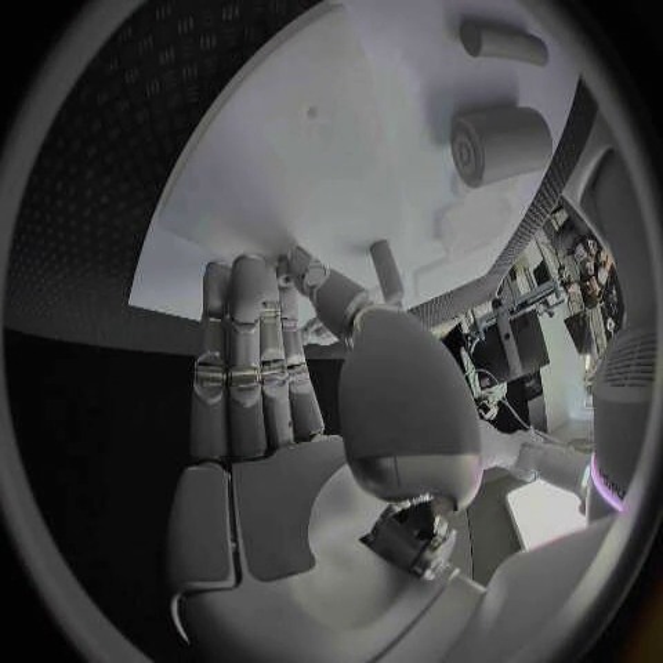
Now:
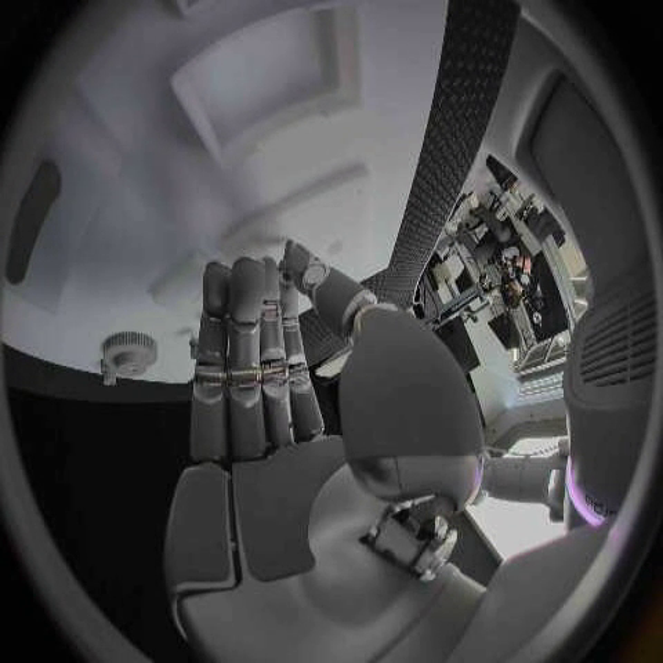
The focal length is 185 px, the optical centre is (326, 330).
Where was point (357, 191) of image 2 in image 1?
[483, 250]
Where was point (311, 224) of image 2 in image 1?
[458, 264]
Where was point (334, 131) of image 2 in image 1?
[482, 229]
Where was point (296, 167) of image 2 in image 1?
[462, 243]
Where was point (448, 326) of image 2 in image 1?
[523, 318]
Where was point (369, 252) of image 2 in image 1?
[476, 270]
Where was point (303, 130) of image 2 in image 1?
[471, 231]
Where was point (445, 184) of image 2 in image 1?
[528, 229]
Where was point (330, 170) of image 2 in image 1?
[474, 242]
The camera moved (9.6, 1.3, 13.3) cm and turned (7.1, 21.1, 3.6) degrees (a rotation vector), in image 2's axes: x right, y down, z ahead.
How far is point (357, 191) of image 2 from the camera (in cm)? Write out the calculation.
In image 1: (483, 250)
Lens distortion: too large to triangulate
Depth ≈ 11.7 cm
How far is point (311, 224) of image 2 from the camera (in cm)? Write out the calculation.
In image 1: (458, 264)
Lens distortion: too large to triangulate
Depth ≈ 12.7 cm
